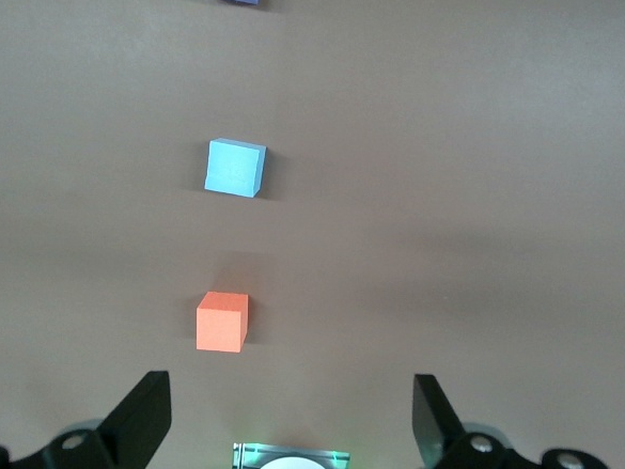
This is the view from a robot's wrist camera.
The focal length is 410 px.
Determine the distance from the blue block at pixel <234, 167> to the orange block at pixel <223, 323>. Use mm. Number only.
213

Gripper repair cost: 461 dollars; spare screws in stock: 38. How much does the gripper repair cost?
The gripper repair costs 461 dollars.

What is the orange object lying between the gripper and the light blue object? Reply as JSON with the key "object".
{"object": "block"}

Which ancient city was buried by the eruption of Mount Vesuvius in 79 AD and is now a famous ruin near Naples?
Pompeii

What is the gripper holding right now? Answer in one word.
Nothing

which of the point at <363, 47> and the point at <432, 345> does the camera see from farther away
point at <432, 345>

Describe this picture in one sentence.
An orange block and a light blue block sit on a plain grey surface, with part of another blue object at the top edge and black gripper fingers at the bottom corners.

